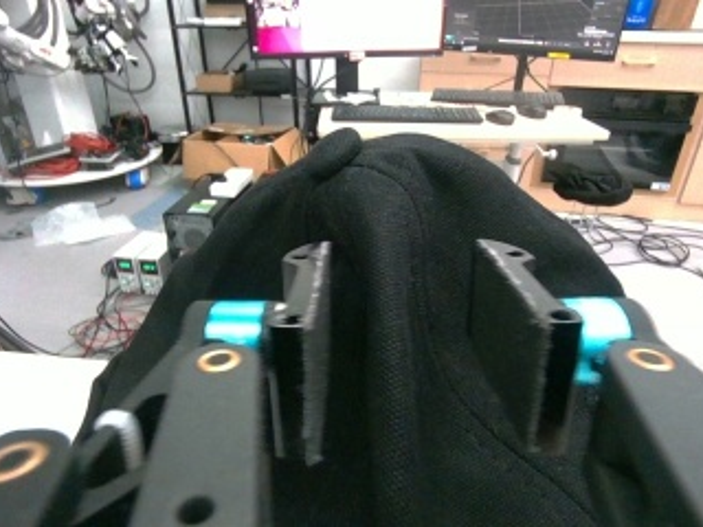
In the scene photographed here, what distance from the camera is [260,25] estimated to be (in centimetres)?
148.0

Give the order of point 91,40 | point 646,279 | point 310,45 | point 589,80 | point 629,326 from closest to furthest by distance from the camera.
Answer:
point 629,326, point 310,45, point 646,279, point 589,80, point 91,40

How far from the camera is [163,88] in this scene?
120.44 inches

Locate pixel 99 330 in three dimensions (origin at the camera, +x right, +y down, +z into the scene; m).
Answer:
(-0.846, 0.226, 1.606)

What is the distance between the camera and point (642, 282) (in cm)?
186.0

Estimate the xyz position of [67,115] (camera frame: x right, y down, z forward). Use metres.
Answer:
(-1.562, -0.816, 2.612)

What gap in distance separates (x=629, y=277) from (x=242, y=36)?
8.422ft

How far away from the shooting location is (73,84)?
2626 millimetres

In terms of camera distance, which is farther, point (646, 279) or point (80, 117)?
point (80, 117)

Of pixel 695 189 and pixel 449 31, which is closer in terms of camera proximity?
pixel 449 31

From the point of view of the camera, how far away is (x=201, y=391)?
62 mm

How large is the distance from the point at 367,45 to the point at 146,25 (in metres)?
2.057

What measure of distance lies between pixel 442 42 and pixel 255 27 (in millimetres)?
589

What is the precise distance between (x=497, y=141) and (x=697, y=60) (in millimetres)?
1477

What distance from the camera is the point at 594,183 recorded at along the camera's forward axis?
5.089ft

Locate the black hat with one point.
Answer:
(416,220)

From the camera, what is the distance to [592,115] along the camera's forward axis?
2.266m

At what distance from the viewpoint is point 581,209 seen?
238.7 centimetres
